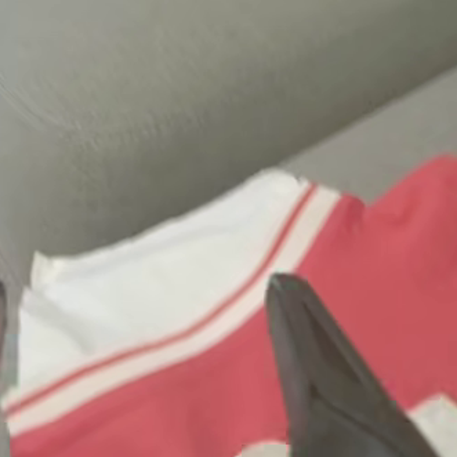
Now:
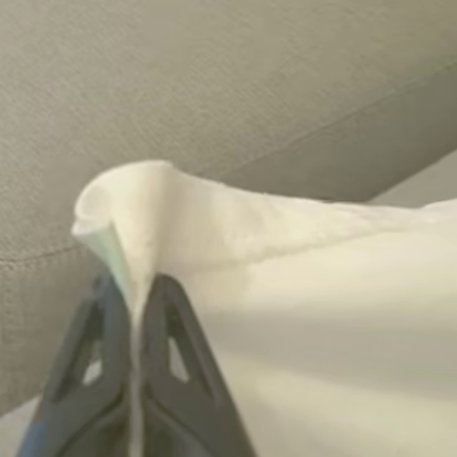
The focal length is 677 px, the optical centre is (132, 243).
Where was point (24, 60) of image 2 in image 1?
out of view
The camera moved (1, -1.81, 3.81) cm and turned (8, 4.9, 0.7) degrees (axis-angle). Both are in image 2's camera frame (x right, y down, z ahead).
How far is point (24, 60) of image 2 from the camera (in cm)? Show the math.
In image 1: out of view, so can't triangulate
Depth ≈ 50.8 cm
